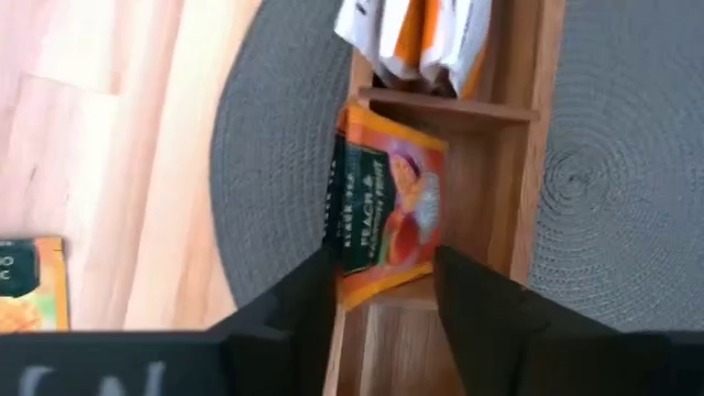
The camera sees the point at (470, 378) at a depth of 3.2 inches.
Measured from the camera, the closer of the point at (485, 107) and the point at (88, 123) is the point at (485, 107).
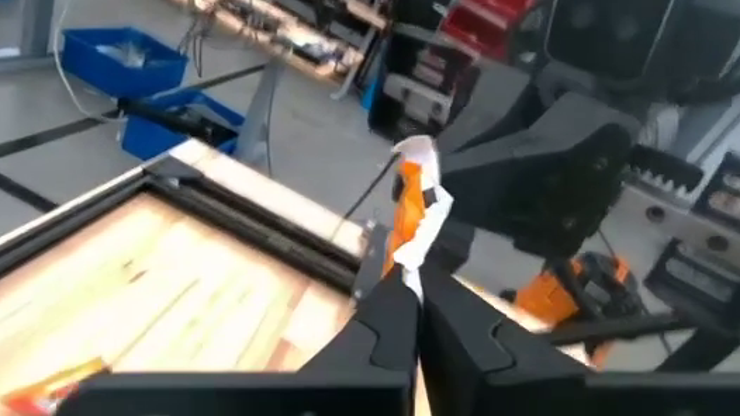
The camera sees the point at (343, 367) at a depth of 2.4 inches.
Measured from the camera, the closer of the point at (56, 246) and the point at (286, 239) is the point at (56, 246).
